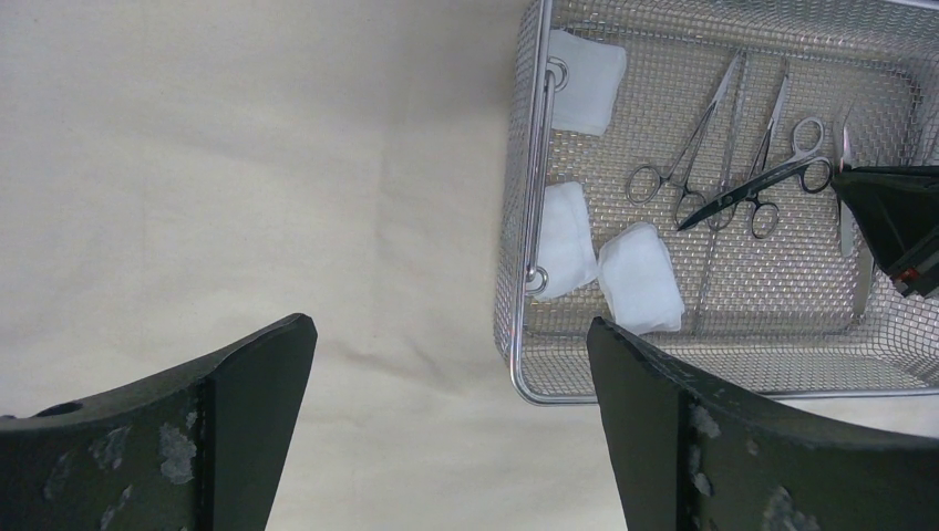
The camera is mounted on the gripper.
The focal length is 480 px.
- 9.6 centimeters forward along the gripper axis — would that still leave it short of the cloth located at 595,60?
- yes
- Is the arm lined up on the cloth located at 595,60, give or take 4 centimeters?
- no
